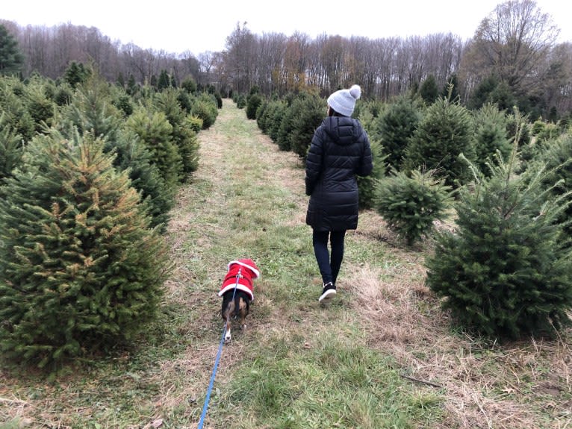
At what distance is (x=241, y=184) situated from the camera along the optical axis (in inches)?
330

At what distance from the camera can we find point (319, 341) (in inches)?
114

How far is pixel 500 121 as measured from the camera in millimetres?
10039

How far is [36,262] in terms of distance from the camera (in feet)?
7.54

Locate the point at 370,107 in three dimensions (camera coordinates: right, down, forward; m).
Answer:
(4.01, -5.09, 16.30)

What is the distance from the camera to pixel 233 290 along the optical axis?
2984 mm

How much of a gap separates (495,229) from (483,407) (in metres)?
1.33

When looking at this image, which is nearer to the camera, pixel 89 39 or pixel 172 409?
pixel 172 409

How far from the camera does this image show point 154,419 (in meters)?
2.14

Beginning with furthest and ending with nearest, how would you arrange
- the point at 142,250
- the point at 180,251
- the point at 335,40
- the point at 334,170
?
the point at 335,40 → the point at 180,251 → the point at 334,170 → the point at 142,250

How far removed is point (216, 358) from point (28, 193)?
1.80 m

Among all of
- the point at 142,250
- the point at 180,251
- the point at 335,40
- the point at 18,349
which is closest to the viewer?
the point at 18,349

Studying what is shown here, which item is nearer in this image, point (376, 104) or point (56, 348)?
point (56, 348)

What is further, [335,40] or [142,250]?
[335,40]

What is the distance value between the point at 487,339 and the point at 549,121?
3499 cm

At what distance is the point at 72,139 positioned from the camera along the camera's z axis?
272 cm

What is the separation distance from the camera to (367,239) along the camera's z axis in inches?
217

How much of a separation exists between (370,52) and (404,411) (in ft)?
218

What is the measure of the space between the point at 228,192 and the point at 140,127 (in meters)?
2.27

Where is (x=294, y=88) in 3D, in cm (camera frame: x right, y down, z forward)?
(136, -1993, 5441)

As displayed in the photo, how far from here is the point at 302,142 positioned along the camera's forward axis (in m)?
10.5

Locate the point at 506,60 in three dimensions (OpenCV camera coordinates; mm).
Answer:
(22181, -15538, 34625)

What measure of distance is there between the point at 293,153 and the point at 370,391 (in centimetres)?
1162
